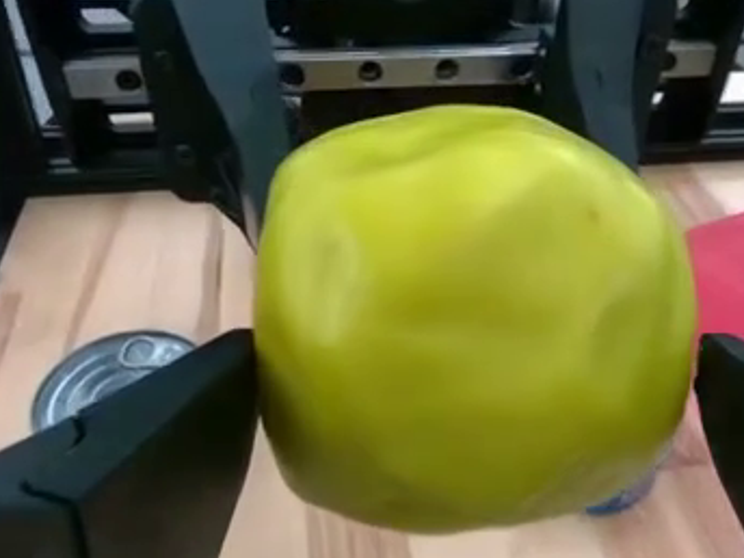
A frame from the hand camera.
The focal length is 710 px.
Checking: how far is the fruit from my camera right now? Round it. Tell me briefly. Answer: Depth: 9 cm.
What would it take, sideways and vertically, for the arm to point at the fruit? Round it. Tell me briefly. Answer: 0 cm to the left and 2 cm up, then it's aligned.
